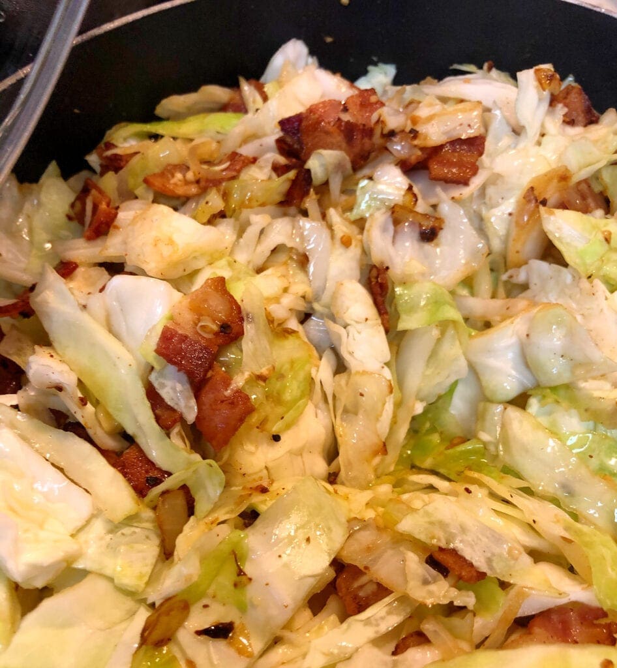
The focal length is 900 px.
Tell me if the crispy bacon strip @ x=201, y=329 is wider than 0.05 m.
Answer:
no
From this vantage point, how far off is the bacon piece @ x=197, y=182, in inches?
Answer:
12.3 in
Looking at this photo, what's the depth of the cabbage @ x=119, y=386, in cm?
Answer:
26.9 cm
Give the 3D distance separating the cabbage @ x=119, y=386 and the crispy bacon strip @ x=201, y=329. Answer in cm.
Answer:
3.0 cm
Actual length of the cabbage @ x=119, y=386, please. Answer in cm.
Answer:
8.5 cm
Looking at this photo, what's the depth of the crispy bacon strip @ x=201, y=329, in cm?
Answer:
26.7 cm
